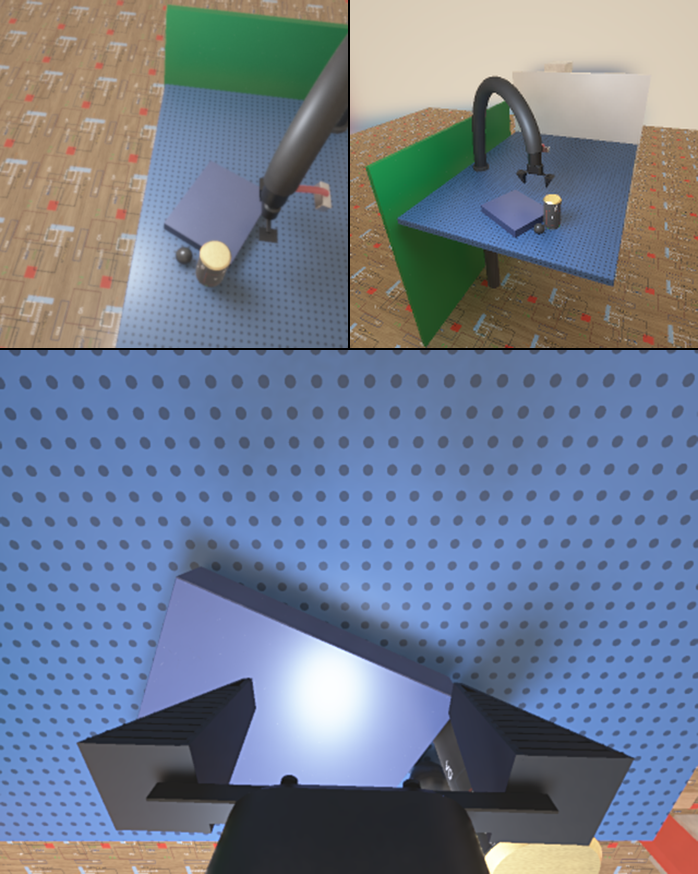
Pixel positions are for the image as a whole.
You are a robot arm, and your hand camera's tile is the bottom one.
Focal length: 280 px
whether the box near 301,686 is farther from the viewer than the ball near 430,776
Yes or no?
No

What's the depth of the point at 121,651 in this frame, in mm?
242 mm

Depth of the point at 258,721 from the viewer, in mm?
226 mm

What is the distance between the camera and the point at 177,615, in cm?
19.3 cm

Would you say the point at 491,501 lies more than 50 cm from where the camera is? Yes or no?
No

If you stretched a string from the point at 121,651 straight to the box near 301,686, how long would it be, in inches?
6.5 in

